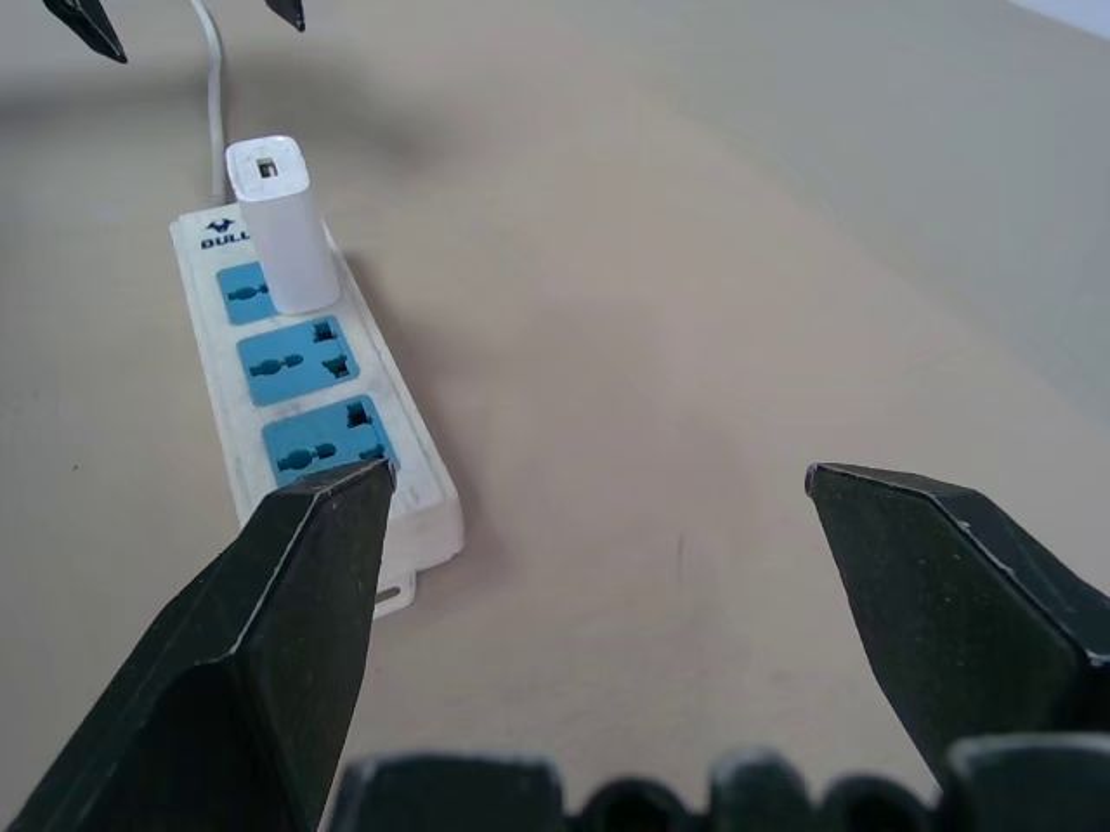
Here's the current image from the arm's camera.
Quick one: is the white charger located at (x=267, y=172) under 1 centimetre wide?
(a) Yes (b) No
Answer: b
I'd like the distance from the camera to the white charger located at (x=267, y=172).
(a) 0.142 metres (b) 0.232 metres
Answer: b
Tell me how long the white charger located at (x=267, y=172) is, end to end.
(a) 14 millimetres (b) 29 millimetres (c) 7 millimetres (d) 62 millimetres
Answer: d
